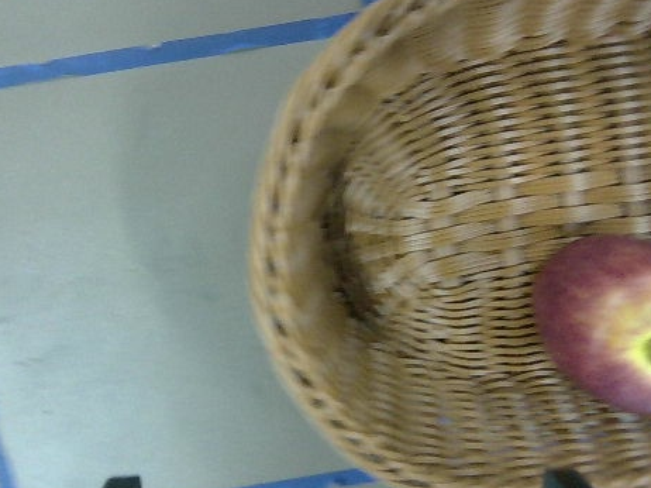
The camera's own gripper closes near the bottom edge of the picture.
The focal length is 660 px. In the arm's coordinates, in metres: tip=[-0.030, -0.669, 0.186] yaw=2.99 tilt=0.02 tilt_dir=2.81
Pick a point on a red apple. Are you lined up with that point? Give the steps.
Red apple: pixel (636, 320)
Spot straight below the gripper: (314, 354)
Offset right in the picture ≈ 0.135 m
Offset up in the picture ≈ 0.012 m
Picture right, in the arm's axes = (cos(yaw), sin(yaw)) = (cos(2.99), sin(2.99)) = (-0.989, 0.151)
Picture up, in the arm's axes = (-sin(yaw), cos(yaw)) = (-0.151, -0.989)
Move = offset right × picture right + offset up × picture up = 0.135 × (-0.989, 0.151) + 0.012 × (-0.151, -0.989) = (-0.135, 0.009) m
Target = tip + move = (-0.030, -0.669) + (-0.135, 0.009) = (-0.165, -0.660) m
Distance to move = √((-0.135)² + 0.009²) = 0.135 m
Lined up (within 0.02 m)? 0.135 ≥ 0.02, so no
